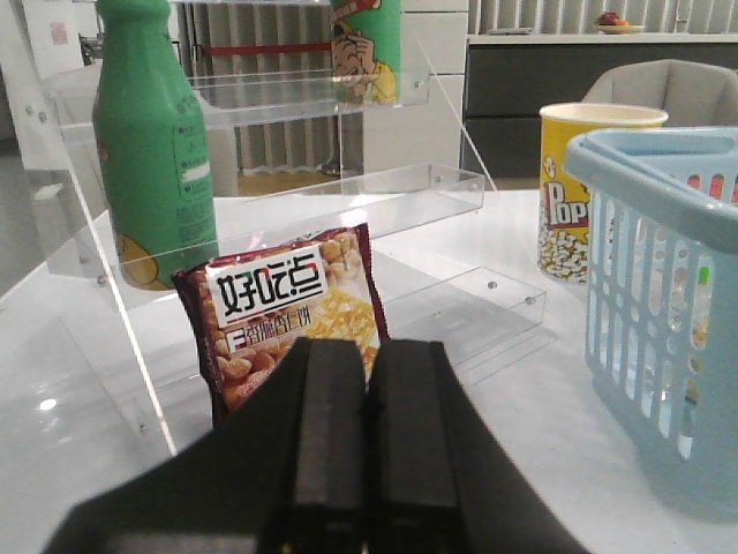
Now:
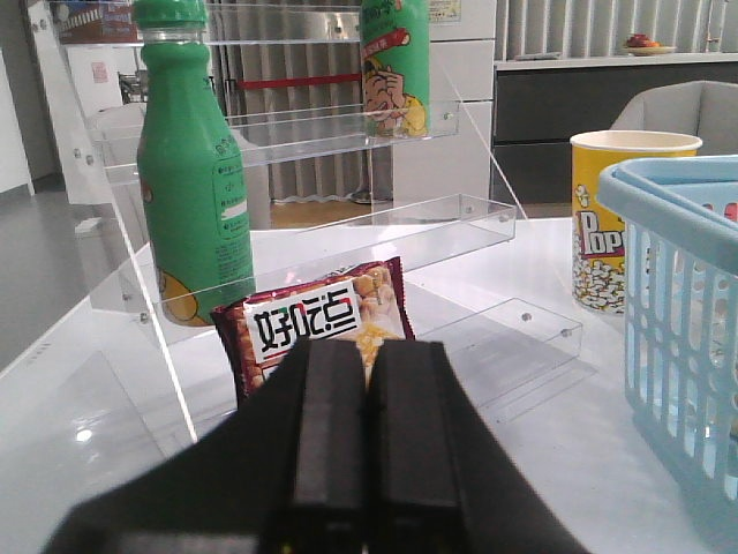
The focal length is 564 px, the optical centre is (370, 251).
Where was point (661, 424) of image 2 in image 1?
[619, 387]
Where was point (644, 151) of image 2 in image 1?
[611, 123]
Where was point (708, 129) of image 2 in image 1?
[674, 104]
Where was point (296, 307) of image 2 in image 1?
[261, 272]
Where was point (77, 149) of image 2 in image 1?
[30, 106]
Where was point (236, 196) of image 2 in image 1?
[198, 157]
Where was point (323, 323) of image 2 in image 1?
[288, 288]
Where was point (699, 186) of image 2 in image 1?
[664, 157]
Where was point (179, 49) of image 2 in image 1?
[136, 2]
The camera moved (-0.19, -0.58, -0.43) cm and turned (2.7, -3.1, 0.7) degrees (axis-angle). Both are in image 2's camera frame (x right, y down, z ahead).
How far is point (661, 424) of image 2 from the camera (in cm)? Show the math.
In image 1: (619, 387)
Lens distortion: small
Without the rotation = (619, 387) rotated by (-2.7, 3.1, -0.7) degrees = (662, 416)
Parallax in y = 416 − 424 = -8 px, too small to triangulate
Depth ≈ 38.2 cm
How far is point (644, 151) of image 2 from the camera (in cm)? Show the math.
In image 1: (611, 123)
Lens distortion: small
Without the rotation = (611, 123) rotated by (-2.7, 3.1, -0.7) degrees = (644, 145)
Parallax in y = 145 − 151 = -6 px, too small to triangulate
Depth ≈ 52.4 cm
